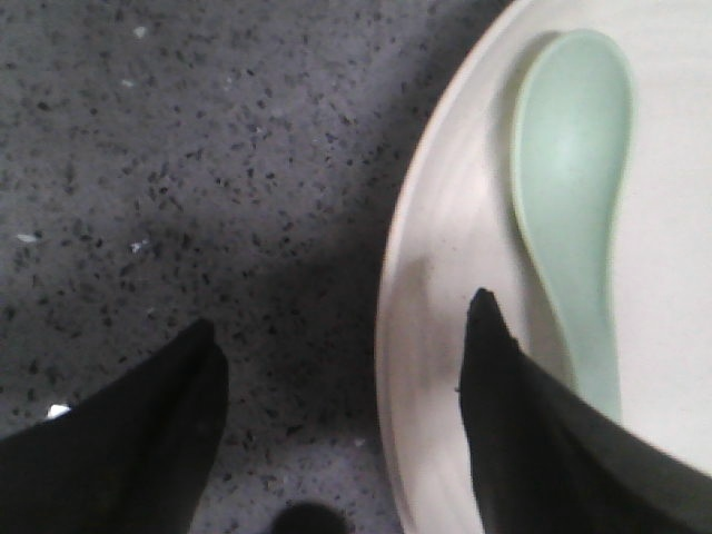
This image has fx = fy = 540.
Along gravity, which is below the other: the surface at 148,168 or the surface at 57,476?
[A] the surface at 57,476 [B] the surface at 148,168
B
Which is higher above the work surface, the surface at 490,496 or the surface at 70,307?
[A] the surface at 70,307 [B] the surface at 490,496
B
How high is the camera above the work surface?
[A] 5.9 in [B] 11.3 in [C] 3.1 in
A
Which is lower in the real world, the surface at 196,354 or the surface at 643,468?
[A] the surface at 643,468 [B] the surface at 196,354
B
